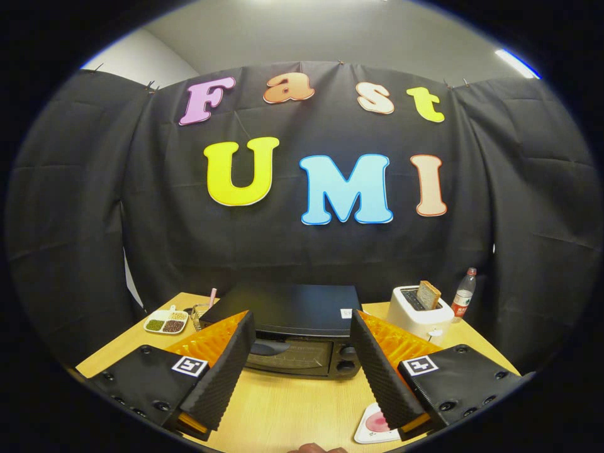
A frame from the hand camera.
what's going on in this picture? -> a two-jawed gripper is held over a wooden table with a black oven, a white toaster and a few other items, in front of a black curtain with colourful letters on it.
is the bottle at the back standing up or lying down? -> the bottle is standing upright.
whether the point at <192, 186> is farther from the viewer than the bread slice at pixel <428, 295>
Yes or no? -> yes
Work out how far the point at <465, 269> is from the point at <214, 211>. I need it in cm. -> 113.9 cm
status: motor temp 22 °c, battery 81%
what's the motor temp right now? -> the motor temp is 22 °c.
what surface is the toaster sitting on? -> a light wooden table
